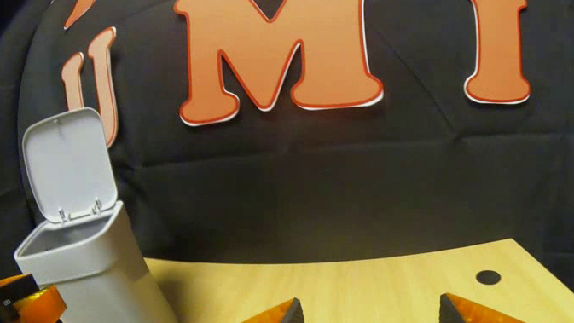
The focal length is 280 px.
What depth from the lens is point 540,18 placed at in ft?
1.148

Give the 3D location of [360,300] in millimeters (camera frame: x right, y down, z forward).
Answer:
(135, 323, 479)

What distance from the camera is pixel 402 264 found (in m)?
0.574

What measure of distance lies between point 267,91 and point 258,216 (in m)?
0.314

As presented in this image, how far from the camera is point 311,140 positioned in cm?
54.8

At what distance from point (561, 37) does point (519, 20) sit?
144 mm

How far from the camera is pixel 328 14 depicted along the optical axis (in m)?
0.460

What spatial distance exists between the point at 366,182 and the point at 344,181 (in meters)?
0.046

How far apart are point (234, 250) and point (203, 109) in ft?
1.311

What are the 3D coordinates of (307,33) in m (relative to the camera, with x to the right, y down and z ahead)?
(0.024, -0.280, 0.479)

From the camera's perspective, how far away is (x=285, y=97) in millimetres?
531

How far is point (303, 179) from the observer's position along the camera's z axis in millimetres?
578

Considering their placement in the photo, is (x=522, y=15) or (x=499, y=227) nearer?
(x=522, y=15)

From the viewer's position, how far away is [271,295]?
1.786 ft

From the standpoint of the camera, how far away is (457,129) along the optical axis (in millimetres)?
490

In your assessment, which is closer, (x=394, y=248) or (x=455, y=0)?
(x=455, y=0)
